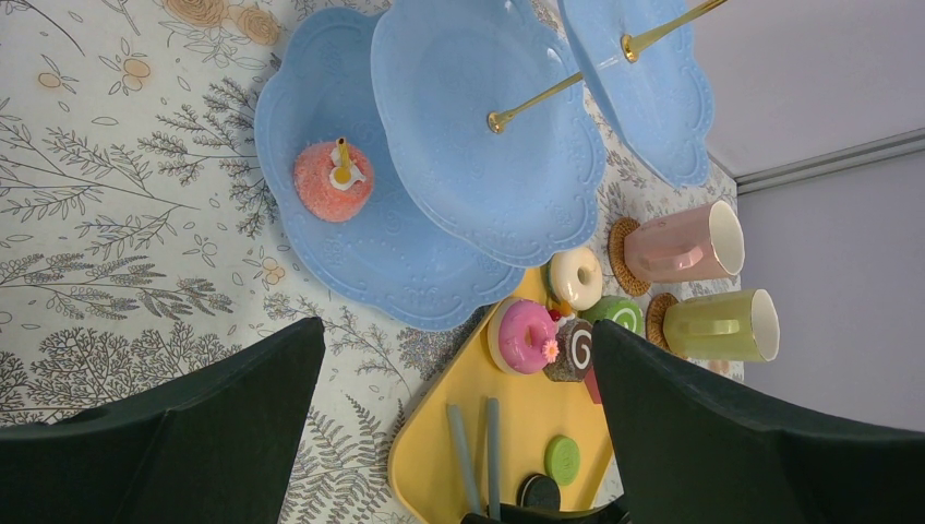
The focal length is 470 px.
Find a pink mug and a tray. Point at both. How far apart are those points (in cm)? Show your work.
Pink mug: at (685, 248), depth ≈ 48.8 cm
Tray: at (383, 257), depth ≈ 35.7 cm
Gap in the image plane ≈ 29.3 cm
Depth gap = 48.8 - 35.7 = 13.1 cm
Distance = sqrt(gap in the image plane^2 + depth gap^2) = sqrt(29.3^2 + 13.1^2) = 32.1 cm
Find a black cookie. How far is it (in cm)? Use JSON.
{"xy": [538, 493], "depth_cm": 41.2}
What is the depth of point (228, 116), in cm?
30.4
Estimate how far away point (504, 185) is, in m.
0.30
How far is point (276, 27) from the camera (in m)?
0.34
